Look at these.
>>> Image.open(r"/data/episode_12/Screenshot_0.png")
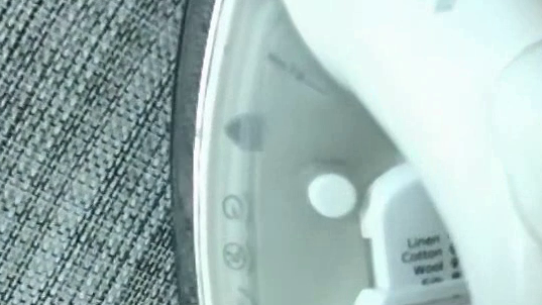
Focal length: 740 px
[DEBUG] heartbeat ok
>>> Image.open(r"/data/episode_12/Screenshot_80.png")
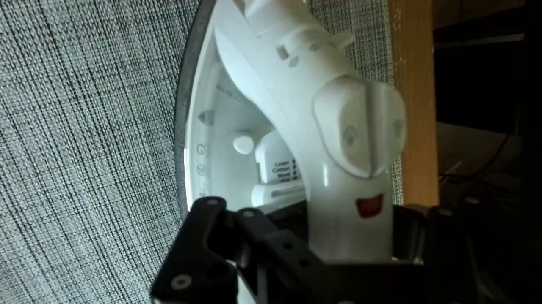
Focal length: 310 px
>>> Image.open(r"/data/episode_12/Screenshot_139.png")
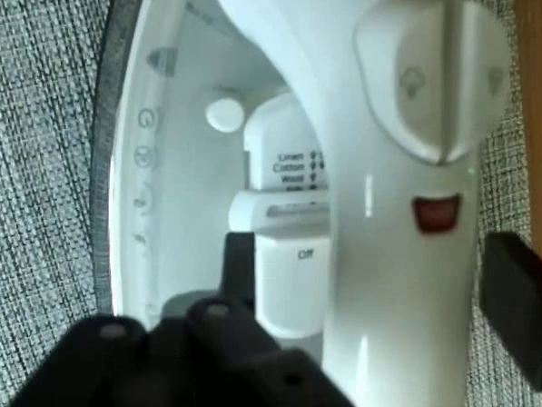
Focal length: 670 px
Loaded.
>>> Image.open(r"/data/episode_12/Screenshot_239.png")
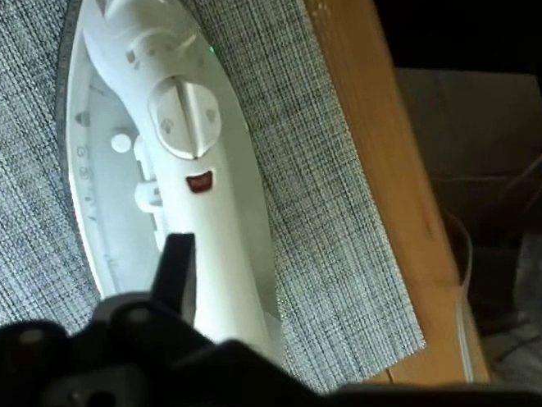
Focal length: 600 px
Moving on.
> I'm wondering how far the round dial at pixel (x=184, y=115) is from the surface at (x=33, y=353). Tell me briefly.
approx 0.153 m
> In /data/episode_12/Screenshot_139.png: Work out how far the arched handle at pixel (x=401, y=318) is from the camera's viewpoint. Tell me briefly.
0.136 m or so.
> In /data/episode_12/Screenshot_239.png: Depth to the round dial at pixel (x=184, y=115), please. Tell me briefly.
Maybe 0.241 m.
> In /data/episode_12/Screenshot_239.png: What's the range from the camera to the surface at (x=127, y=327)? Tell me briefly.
It's 0.111 m away.
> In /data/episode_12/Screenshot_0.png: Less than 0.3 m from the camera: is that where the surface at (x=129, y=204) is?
Yes.
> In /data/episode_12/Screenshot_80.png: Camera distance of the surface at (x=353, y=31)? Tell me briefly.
Looks like 0.241 m.
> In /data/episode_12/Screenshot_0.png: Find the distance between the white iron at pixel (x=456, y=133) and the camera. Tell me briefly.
Looks like 0.120 m.
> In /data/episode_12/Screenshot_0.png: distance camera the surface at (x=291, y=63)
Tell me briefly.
Approximately 0.171 m.
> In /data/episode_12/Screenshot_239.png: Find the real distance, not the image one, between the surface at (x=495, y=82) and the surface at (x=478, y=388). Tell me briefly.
I get 1.193 m.
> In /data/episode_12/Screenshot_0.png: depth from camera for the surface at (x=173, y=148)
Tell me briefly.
I'd say 0.206 m.
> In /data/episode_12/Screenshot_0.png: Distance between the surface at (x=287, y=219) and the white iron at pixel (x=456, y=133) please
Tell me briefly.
Straight line: 0.064 m.
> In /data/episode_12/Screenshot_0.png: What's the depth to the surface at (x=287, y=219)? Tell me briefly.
About 0.175 m from the camera.
